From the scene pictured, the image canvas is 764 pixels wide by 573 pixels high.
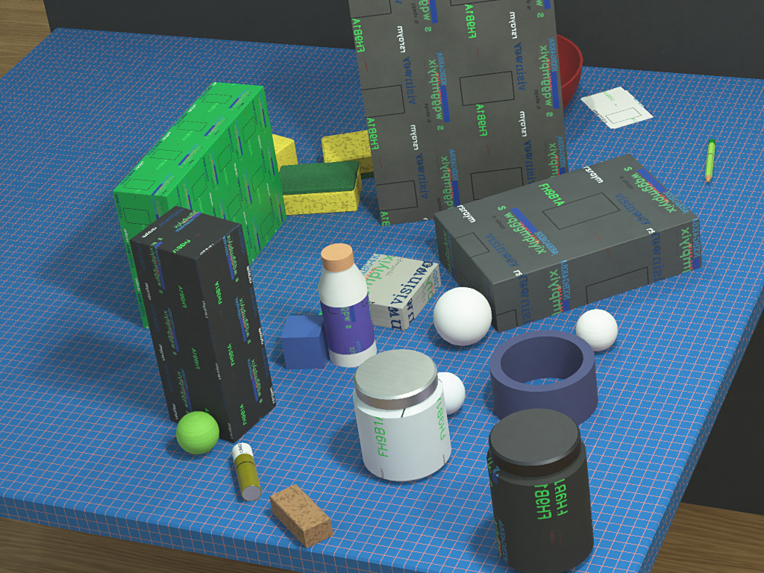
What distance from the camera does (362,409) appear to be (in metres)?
1.777

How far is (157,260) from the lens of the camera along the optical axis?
180.8cm

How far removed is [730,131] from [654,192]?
241 mm

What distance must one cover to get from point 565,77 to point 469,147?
25.3 centimetres

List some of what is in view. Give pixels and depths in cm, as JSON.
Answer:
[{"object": "battery", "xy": [246, 472], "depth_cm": 181.8}]

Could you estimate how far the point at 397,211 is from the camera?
2169 mm

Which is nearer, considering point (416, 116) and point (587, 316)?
point (587, 316)

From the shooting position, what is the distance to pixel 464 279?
203.8 centimetres

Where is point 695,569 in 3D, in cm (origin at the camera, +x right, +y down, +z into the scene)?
(40.8, 36.8, 263.5)

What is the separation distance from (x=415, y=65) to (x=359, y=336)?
30.7 cm

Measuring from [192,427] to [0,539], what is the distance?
1.102 metres

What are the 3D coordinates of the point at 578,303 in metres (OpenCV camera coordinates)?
(0.194, 0.017, 2.000)

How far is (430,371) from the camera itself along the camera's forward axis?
5.833 feet

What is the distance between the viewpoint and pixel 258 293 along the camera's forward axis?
2097 mm

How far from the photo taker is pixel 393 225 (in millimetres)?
2176

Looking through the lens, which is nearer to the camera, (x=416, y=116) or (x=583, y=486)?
(x=583, y=486)

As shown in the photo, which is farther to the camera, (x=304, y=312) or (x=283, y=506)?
(x=304, y=312)

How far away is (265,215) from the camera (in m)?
2.165
